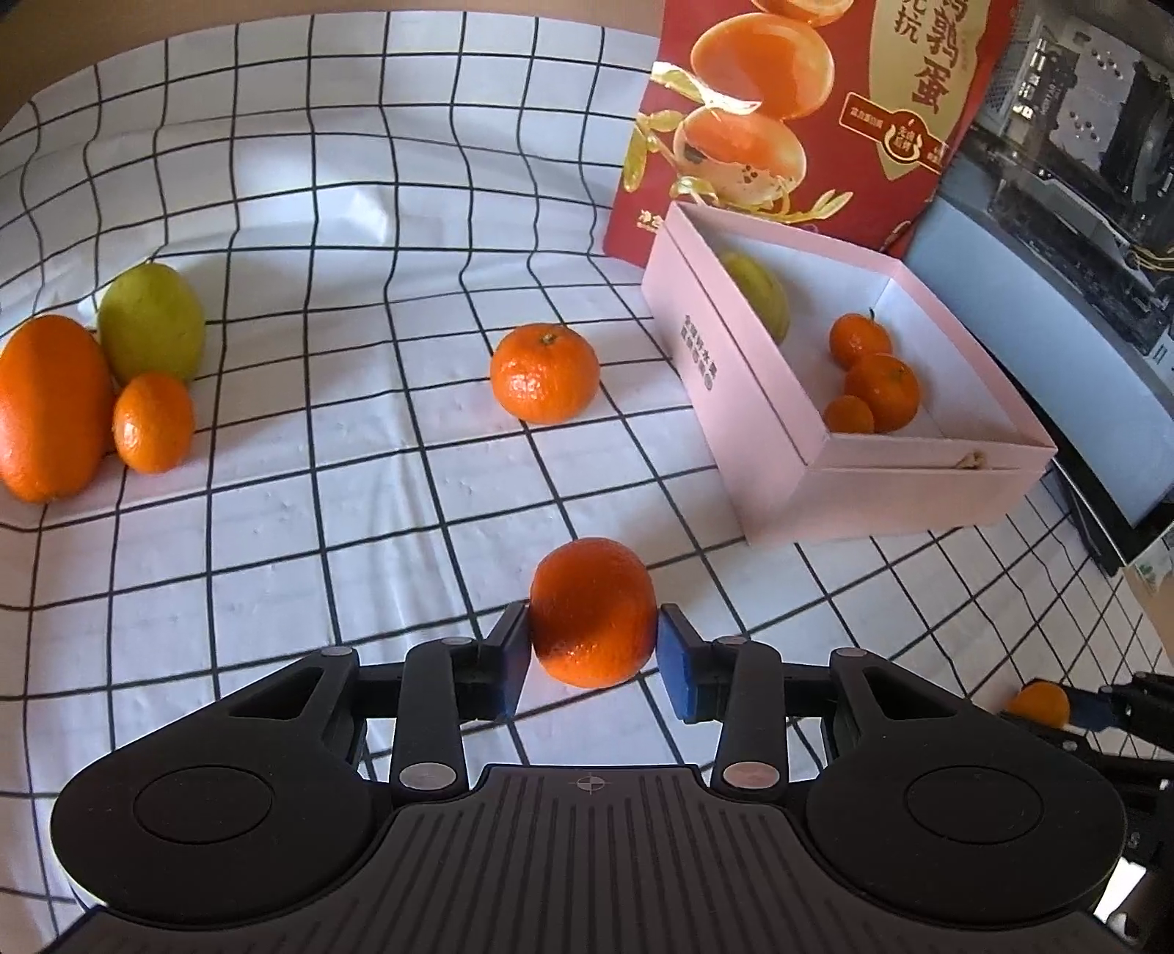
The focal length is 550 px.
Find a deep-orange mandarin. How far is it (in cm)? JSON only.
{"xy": [591, 609], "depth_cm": 13.0}
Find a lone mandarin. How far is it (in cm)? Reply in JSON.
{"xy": [545, 372], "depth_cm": 22.0}
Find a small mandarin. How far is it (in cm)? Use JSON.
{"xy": [153, 422], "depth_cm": 16.3}
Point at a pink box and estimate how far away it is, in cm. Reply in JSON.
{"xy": [748, 382], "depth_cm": 22.4}
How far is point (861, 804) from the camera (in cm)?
5.1
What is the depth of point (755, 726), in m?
0.071
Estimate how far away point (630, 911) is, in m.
0.040
